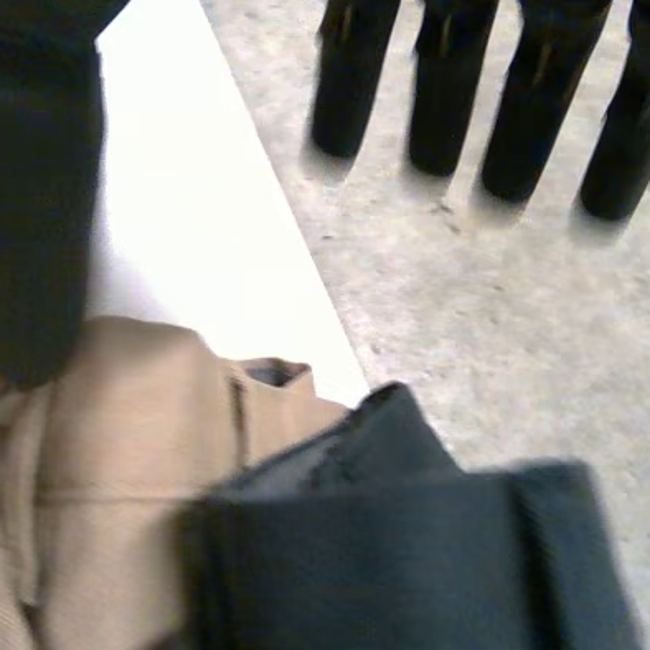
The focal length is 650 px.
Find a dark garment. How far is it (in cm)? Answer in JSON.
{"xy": [391, 596], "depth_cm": 9.7}
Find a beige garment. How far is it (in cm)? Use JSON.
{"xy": [50, 520], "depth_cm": 12.6}
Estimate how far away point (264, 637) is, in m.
0.102
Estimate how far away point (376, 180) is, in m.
0.481
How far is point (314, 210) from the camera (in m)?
0.496
